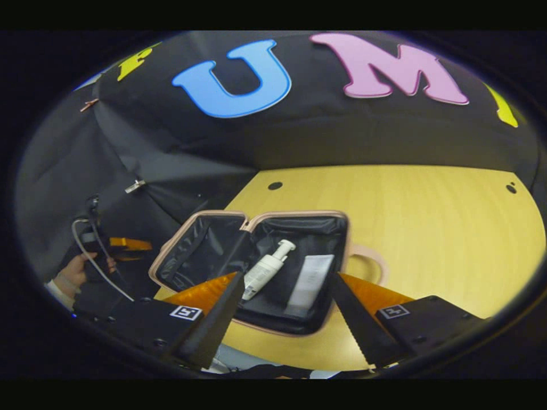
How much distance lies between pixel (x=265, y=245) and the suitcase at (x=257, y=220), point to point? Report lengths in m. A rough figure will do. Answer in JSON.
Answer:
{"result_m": 0.07}
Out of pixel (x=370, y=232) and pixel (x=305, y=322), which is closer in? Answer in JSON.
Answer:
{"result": "pixel (x=305, y=322)"}
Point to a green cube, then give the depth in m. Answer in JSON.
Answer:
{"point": null, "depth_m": null}
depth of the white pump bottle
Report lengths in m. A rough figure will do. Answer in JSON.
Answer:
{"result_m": 0.32}
